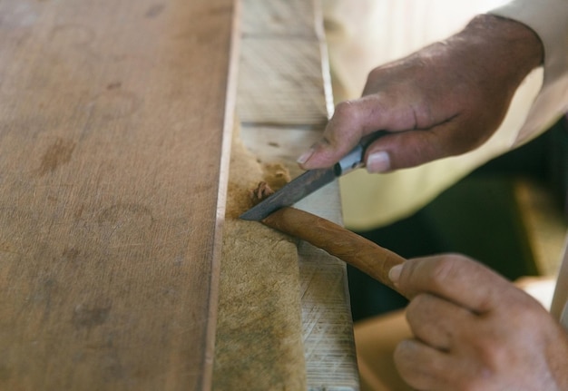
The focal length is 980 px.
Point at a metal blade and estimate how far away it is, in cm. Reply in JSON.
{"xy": [291, 193], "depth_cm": 63.8}
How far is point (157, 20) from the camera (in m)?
0.769
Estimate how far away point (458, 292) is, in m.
0.536
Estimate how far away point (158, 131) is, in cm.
65.0
